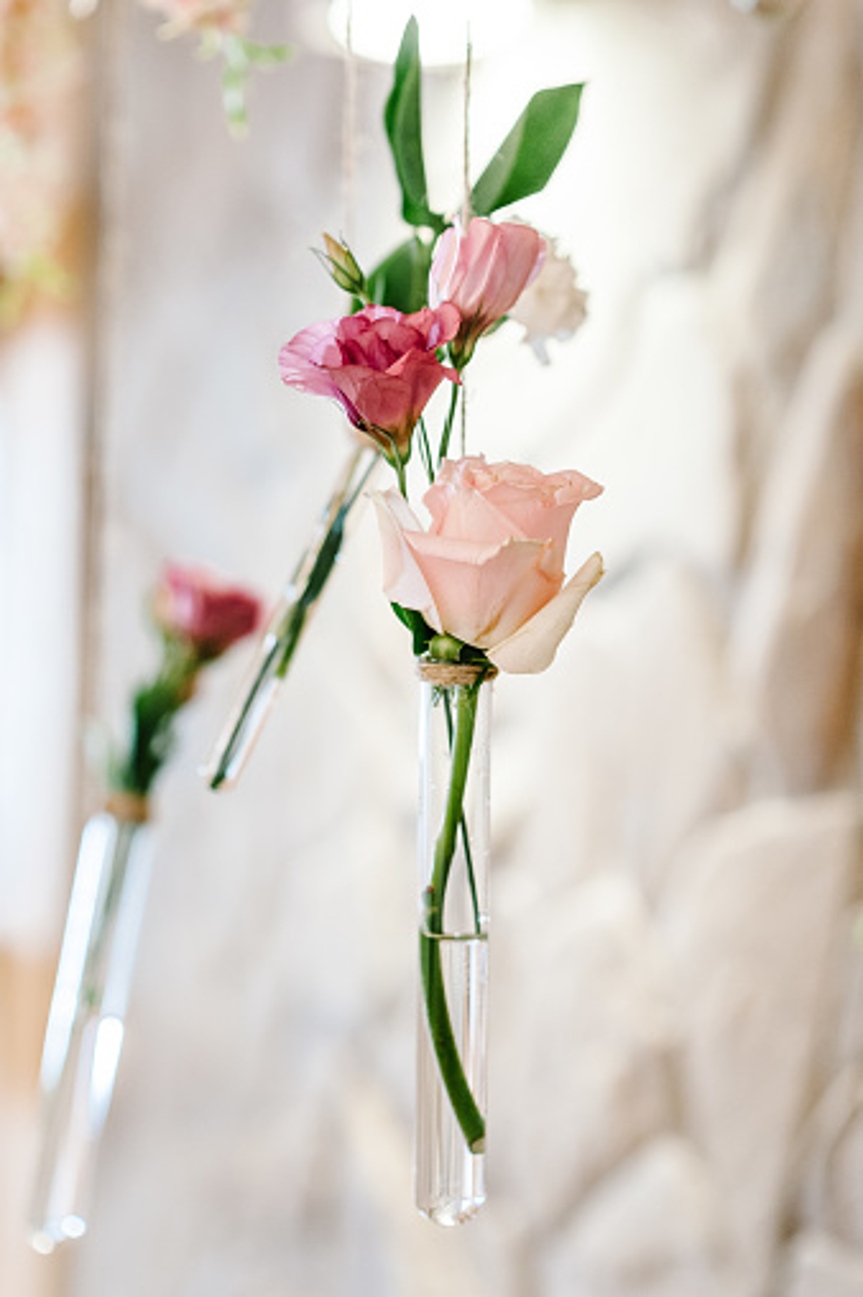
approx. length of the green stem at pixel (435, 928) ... 13.8 cm
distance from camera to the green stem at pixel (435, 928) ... 73.0 cm
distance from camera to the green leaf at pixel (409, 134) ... 79.7 cm
